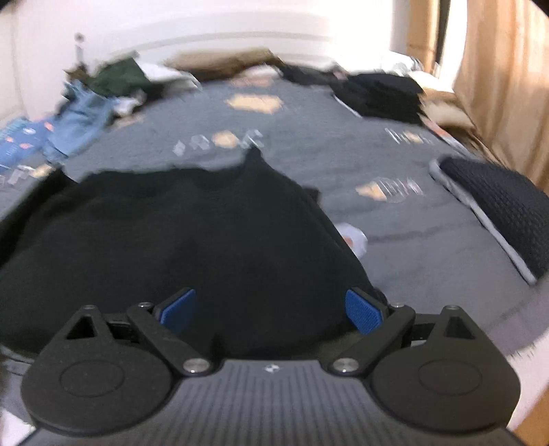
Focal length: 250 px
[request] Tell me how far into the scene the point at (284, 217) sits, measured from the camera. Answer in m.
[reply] 0.26 m.
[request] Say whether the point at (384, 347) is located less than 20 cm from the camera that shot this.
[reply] Yes.
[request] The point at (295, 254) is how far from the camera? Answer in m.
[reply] 0.22 m.
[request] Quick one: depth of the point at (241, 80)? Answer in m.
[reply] 1.21 m.
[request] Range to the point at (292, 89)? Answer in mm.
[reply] 1041 mm.
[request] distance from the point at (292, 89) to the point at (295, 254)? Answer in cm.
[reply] 106 cm.
